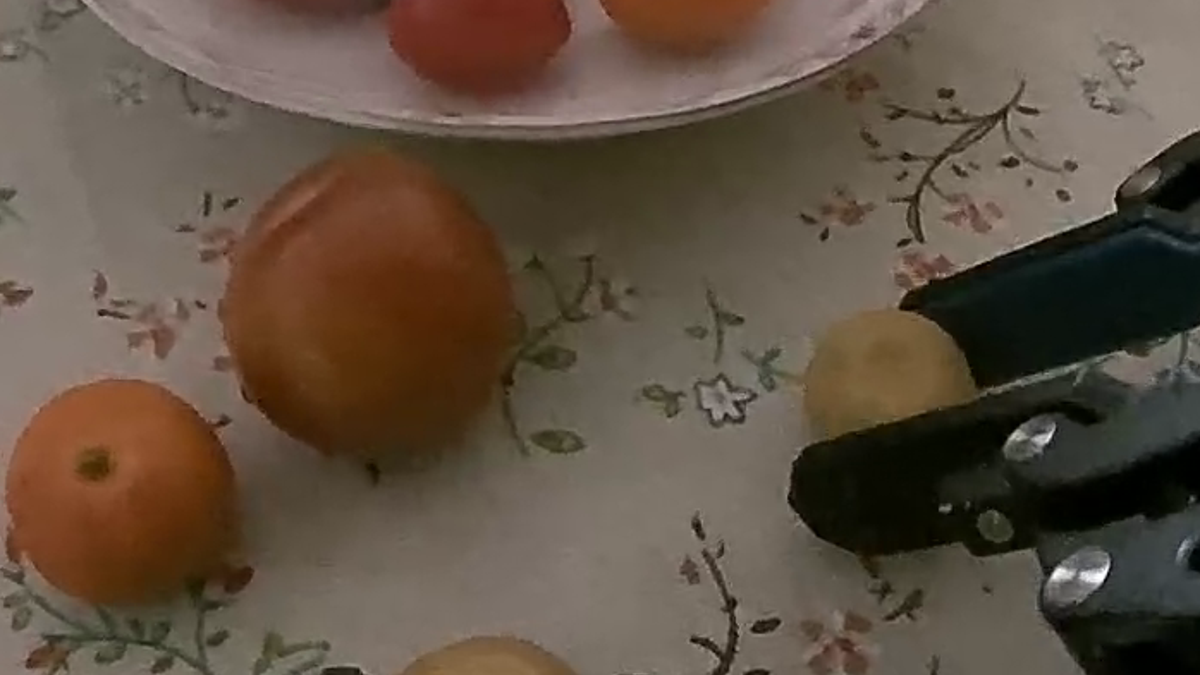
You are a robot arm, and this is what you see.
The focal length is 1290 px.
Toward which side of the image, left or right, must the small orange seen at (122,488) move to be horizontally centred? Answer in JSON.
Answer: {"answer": "right"}
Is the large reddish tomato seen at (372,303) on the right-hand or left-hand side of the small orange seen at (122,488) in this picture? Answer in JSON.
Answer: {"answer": "right"}
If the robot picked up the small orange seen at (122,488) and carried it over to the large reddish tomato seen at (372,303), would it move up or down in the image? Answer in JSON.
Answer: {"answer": "up"}
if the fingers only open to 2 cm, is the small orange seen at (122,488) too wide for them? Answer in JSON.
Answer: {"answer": true}
